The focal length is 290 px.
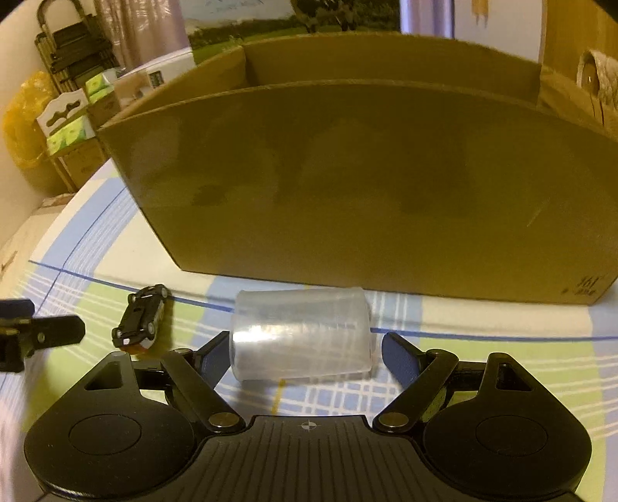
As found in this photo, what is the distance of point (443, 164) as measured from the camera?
10.2 cm

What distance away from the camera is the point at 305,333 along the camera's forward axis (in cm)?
12.8

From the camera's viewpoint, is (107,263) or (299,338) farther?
(107,263)

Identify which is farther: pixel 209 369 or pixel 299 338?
pixel 299 338

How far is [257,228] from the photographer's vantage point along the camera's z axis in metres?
0.159

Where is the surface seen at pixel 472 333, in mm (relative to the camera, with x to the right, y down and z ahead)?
(101, 41, 157)

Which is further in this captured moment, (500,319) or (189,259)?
(189,259)

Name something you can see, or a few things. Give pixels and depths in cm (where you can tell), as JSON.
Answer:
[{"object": "clear plastic cup", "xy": [301, 336]}, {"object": "open brown cardboard box", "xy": [348, 174], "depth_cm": 11.8}, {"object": "small black toy car", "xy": [141, 321], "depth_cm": 16.8}, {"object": "checked tablecloth", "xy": [481, 355]}]

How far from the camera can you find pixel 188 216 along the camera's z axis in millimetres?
162

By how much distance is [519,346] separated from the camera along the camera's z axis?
14.3cm

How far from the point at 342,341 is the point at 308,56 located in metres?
0.277

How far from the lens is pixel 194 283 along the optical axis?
0.209 meters

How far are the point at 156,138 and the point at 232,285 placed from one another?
0.116 m

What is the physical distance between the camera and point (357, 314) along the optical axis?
0.132m

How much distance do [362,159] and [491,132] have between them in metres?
0.054

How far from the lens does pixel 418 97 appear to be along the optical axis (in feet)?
0.272

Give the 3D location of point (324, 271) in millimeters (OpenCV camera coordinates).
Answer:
(9, 2, 179)

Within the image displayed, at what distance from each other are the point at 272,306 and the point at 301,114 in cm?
8.7
